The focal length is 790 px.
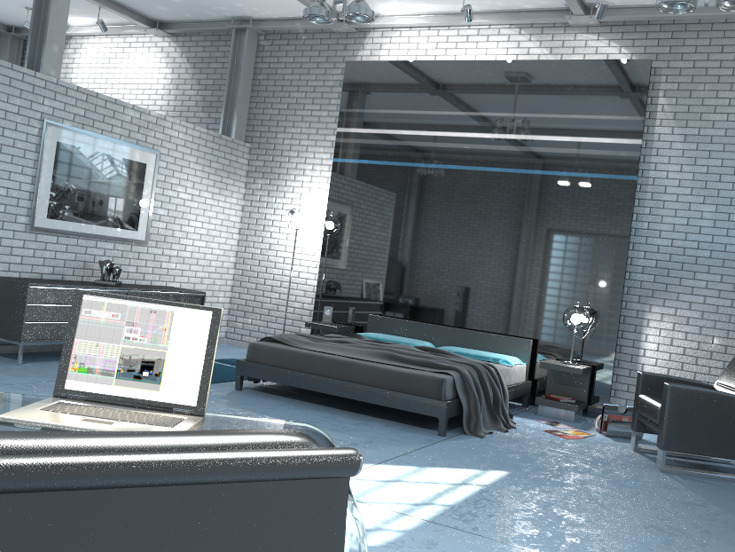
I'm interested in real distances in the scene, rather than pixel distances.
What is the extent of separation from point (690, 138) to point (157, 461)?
7625 mm

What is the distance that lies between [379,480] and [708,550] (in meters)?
1.70

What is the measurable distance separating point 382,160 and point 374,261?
44.6 inches

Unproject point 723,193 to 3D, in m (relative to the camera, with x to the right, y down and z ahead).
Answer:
(3.33, -0.77, 7.25)

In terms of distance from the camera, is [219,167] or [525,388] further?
[219,167]

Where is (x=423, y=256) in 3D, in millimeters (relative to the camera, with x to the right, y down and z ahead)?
(604, -206, 8468)

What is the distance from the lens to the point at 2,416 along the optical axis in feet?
5.59

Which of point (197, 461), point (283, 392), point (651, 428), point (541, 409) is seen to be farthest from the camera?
point (541, 409)

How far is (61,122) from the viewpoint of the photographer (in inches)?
286

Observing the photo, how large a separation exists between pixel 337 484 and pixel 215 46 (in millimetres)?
10055

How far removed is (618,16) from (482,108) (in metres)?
1.60

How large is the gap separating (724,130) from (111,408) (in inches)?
270

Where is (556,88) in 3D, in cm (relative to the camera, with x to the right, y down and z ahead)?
(191, -190, 788)

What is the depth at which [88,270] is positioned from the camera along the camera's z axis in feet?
25.5

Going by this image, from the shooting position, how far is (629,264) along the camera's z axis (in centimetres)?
761

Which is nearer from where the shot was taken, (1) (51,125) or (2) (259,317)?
(1) (51,125)

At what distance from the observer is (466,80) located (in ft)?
27.3

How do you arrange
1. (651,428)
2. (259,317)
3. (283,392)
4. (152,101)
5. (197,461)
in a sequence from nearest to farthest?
(197,461)
(651,428)
(283,392)
(259,317)
(152,101)

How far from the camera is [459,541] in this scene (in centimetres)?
351

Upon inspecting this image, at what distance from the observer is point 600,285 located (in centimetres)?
758

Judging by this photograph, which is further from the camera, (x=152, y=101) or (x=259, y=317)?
(x=152, y=101)

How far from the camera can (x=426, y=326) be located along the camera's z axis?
8249 millimetres

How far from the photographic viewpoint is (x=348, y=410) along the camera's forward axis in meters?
6.37
